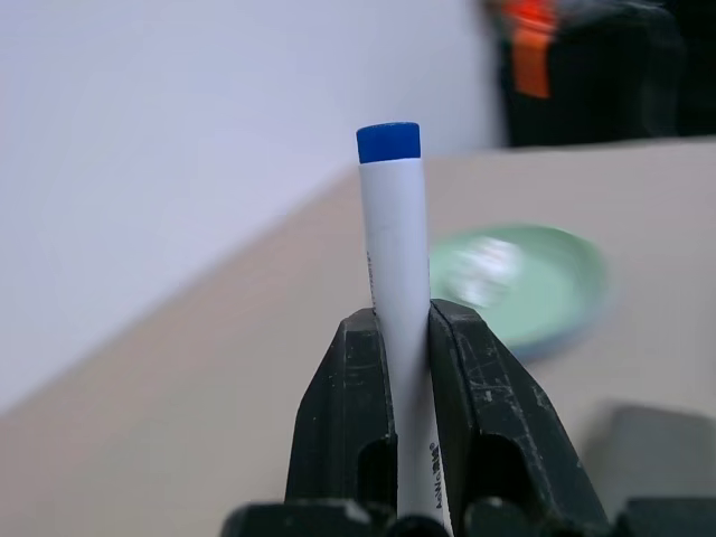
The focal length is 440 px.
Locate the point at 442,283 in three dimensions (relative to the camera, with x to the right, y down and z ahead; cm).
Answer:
(7.8, 1.2, 41.4)

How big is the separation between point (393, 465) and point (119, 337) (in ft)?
1.93

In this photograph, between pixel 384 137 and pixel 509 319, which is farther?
pixel 509 319

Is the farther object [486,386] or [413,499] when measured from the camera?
[413,499]

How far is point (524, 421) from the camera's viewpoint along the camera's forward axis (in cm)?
6.1

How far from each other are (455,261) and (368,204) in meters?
0.34

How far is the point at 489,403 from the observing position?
63mm

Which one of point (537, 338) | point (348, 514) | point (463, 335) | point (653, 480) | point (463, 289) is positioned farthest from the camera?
point (463, 289)

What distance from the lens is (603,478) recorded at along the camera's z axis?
22.1 cm

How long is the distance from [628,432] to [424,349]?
209 mm

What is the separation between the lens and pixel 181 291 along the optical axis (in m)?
0.61

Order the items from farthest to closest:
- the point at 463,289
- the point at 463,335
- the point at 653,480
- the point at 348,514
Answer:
the point at 463,289
the point at 653,480
the point at 463,335
the point at 348,514

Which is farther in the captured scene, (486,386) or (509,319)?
(509,319)

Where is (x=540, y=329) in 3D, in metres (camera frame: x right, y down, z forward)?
(0.137, 0.044, 0.333)

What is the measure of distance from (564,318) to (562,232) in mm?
115

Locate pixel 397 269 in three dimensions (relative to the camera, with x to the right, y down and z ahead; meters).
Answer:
(0.008, 0.000, 0.091)

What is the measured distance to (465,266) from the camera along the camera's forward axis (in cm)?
40.6

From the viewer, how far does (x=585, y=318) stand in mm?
332

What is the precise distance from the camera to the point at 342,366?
0.237ft

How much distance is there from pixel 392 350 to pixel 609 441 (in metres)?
0.21

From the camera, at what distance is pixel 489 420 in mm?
61

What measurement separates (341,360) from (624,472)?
220 millimetres

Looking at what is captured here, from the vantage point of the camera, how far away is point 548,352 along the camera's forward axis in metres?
0.33
